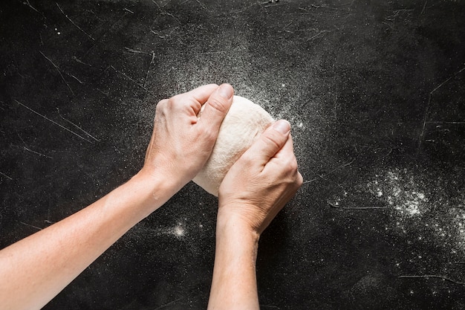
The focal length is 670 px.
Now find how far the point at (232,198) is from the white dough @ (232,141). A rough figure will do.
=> 8 centimeters
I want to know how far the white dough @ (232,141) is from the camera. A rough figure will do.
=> 89 centimeters
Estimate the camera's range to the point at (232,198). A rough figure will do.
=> 90 centimeters
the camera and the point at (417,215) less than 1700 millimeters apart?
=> yes
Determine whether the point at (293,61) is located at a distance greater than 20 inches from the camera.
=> yes
